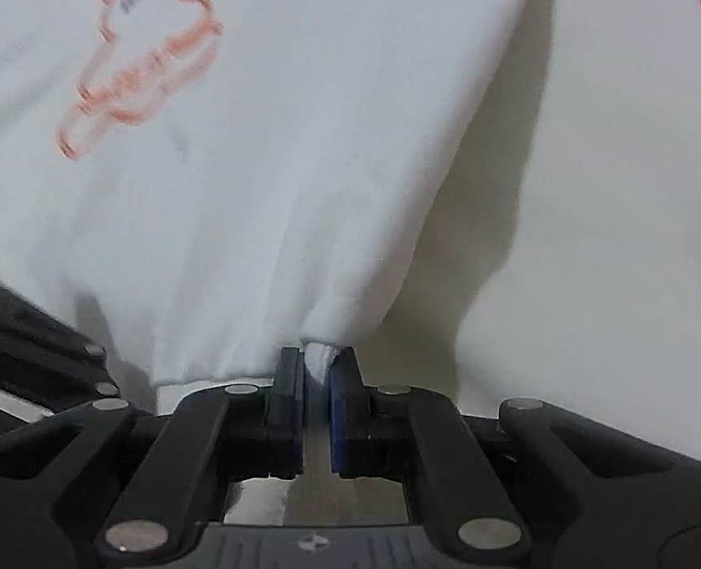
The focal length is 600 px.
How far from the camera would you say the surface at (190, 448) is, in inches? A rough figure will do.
approx. 3 in
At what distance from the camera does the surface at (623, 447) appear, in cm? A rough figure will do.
approx. 8 cm
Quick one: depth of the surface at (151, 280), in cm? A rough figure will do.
approx. 26 cm
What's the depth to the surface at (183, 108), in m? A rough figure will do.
approx. 0.28 m
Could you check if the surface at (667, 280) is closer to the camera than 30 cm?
yes
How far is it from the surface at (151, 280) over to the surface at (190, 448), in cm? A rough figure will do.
approx. 20 cm
